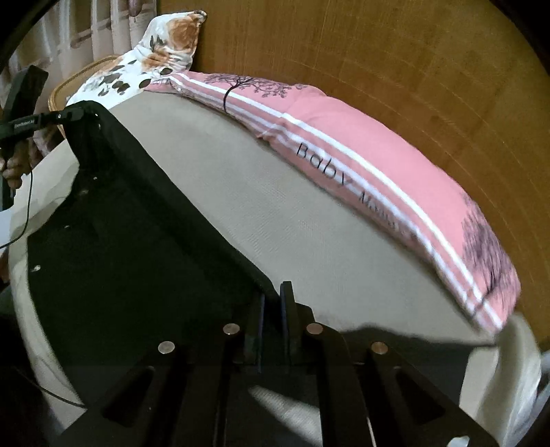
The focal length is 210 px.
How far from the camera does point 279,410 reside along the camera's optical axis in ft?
0.556

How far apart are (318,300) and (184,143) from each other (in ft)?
1.136

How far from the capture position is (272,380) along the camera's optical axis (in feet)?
0.606

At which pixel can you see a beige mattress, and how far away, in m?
(275, 213), 0.290 m

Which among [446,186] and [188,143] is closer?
[446,186]

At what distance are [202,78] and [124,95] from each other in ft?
1.108

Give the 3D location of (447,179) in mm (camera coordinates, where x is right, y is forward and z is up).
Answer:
(282, 248, 87)

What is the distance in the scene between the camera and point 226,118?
0.392 meters

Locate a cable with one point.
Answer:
(28, 206)

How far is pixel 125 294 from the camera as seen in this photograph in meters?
0.198

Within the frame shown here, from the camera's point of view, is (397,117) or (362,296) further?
(397,117)

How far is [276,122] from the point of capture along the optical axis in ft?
0.993

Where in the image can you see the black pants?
[113,240]

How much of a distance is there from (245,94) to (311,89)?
0.121 meters

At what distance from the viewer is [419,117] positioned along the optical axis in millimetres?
281

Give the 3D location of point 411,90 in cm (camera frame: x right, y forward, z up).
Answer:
(25.3, 25.8, 26.1)

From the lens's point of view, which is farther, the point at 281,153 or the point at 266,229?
the point at 281,153

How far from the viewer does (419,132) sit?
302 millimetres

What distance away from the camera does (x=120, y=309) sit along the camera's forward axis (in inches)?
7.42

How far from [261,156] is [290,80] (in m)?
0.274
